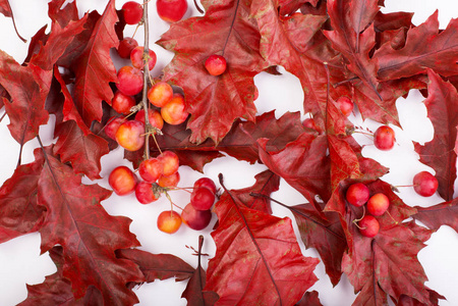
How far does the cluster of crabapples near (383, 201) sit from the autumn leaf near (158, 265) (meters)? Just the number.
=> 0.176
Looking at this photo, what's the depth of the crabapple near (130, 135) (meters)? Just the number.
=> 0.447
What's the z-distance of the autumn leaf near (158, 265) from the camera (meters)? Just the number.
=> 0.469
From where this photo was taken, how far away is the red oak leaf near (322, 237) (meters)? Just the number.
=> 0.467
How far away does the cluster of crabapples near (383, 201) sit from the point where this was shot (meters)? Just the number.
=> 0.454
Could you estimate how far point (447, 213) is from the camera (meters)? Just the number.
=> 0.470
